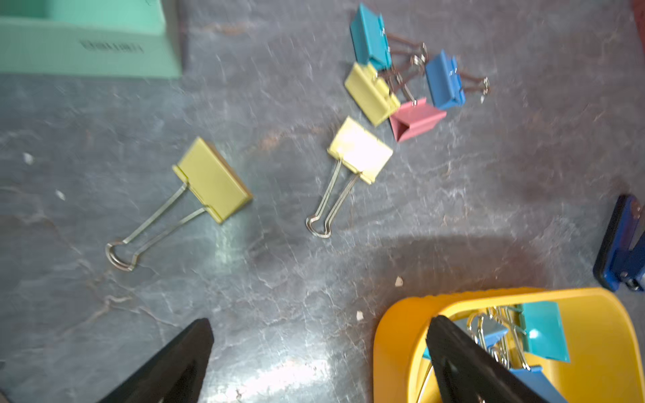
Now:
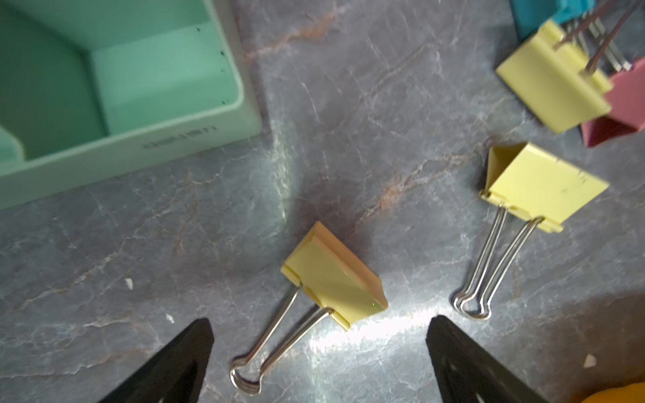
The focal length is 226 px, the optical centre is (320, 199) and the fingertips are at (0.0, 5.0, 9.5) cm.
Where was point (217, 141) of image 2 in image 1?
[143, 71]
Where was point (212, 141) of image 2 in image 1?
[139, 69]
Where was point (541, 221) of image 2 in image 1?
[362, 172]
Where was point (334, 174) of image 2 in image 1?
[230, 118]
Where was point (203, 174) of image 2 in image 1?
[125, 93]
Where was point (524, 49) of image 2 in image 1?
[353, 73]
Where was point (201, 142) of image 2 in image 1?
[130, 66]
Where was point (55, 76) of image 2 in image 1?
out of view
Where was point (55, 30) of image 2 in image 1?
out of view
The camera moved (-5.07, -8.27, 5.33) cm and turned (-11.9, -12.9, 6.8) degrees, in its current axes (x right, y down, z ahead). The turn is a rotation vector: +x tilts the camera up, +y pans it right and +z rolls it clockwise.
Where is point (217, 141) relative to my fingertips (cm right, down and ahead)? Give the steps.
Same point in image 1: (143, 71)
Lens distortion: small, but non-square pixels can throw off triangulation
Estimated depth ~ 11.8 cm
Right of the camera ~ -5.4 cm
Down from the camera ~ -2.8 cm
From the fingertips = (right, down, depth) - fingertips = (-5.4, -2.8, 11.8) - (0.0, 5.0, 9.5) = (-5.4, -7.8, 2.3) cm
Between the fingers? no
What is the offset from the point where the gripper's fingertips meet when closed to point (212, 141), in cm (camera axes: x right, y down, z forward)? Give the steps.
Same point in image 1: (139, 69)
Lens distortion: small, but non-square pixels can throw off triangulation
Estimated depth ~ 11.5 cm
Right of the camera ~ -5.5 cm
Down from the camera ~ -2.8 cm
From the fingertips = (right, down, depth) - fingertips = (-5.5, -2.8, 11.5) - (0.0, 5.0, 9.5) = (-5.5, -7.8, 2.0) cm
Between the fingers? no
